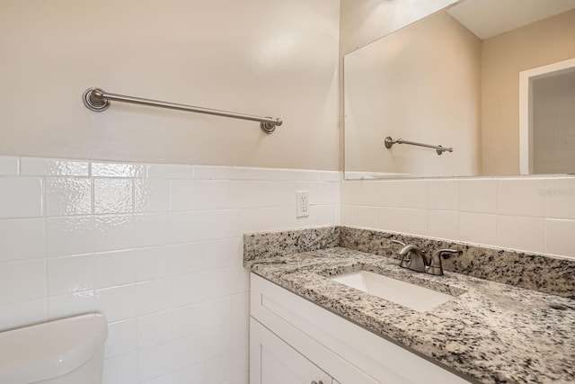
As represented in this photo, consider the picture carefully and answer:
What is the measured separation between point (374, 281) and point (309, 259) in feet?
0.82

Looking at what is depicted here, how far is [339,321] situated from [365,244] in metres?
0.58

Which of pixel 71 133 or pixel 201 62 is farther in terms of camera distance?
pixel 201 62

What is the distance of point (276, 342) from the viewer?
3.09ft

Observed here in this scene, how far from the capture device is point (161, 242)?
0.93 m

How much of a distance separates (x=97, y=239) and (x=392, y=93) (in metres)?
1.26

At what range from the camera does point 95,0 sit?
84 centimetres

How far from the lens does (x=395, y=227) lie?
3.82ft

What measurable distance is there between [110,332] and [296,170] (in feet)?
2.79

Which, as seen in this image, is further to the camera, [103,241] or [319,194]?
[319,194]

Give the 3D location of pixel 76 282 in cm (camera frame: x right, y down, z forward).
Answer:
(-59, 25, 81)

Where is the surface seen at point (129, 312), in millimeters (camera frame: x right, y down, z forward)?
(-486, 371, 884)

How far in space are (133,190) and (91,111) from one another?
249 mm

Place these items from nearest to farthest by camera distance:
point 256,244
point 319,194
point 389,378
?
1. point 389,378
2. point 256,244
3. point 319,194

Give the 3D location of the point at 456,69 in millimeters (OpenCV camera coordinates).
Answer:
(625, -451, 1060)

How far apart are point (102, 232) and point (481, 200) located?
3.85 feet

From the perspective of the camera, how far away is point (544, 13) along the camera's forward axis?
850mm

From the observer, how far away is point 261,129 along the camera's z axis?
3.76 feet

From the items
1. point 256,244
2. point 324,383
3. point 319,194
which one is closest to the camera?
point 324,383

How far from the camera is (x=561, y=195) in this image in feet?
2.54

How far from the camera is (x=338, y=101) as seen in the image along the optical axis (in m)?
1.41

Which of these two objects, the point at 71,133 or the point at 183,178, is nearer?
the point at 71,133

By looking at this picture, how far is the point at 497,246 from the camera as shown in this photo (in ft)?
2.90
